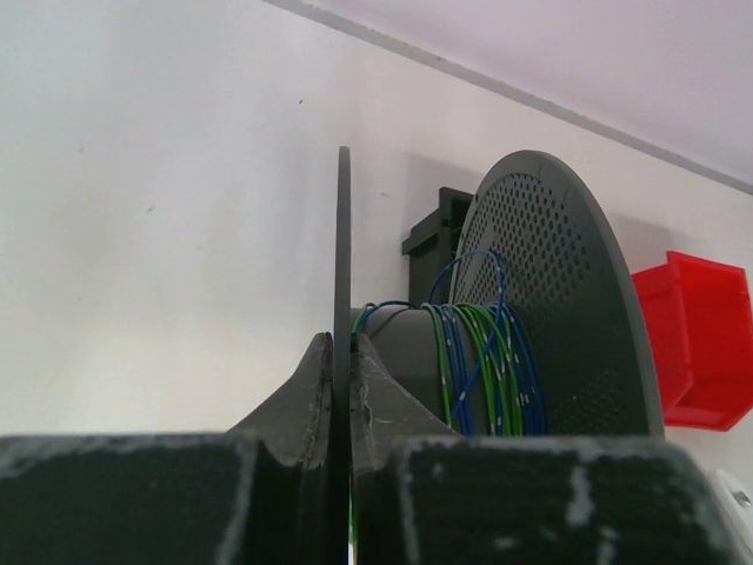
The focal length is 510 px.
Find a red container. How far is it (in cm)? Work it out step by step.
Position in the image: (693, 288)
Edge pixels: (684, 255), (723, 430)
Span in the image = √((723 − 684)² + (430 − 255)²) = 179 px
True span ≈ 20.1 cm
Depth = focal length × true span ÷ span in the image = 510 × 20.1 ÷ 179 = 57.3 cm
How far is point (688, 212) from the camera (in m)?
0.687
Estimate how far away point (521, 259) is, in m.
0.167
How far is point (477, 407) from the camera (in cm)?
15.7
